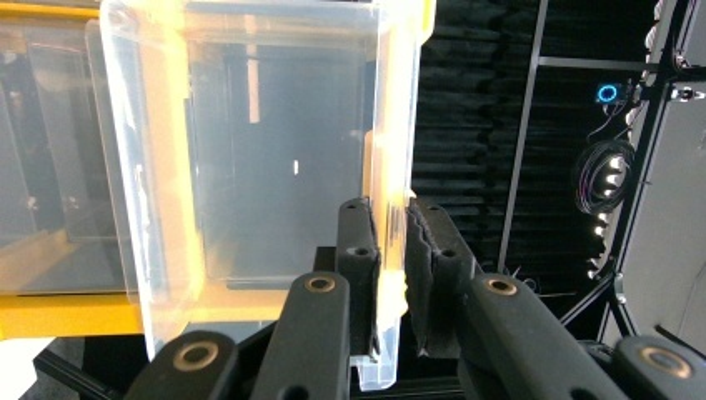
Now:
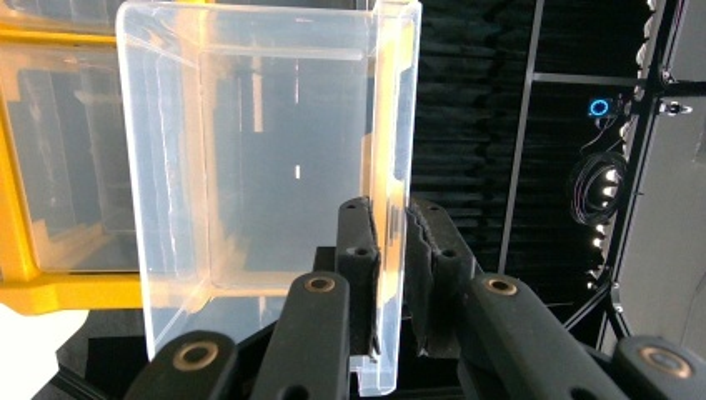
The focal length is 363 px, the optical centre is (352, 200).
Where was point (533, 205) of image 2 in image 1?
[536, 193]
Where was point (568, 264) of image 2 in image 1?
[570, 252]
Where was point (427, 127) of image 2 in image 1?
[428, 113]
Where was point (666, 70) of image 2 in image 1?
[680, 54]
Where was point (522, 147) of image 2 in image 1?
[525, 134]
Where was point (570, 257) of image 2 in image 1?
[572, 245]
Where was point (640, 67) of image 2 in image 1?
[648, 51]
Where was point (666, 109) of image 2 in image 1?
[678, 95]
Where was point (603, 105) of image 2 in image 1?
[612, 91]
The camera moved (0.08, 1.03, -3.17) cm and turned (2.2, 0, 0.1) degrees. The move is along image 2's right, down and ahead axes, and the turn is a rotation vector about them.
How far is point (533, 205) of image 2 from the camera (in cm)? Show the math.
In image 1: (536, 193)
Lens distortion: small
Corrected for the turn = (536, 193) rotated by (-2.2, 0, -0.1) degrees = (536, 207)
Parallax in x = 536 - 533 = 3 px, too small to triangulate
Estimated depth ≈ 226.6 cm
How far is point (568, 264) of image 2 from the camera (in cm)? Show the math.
In image 1: (570, 252)
Lens distortion: small
Corrected for the turn = (570, 252) rotated by (-2.2, 0, -0.1) degrees = (571, 266)
Parallax in x = 571 - 568 = 3 px, too small to triangulate
Estimated depth ≈ 237.8 cm
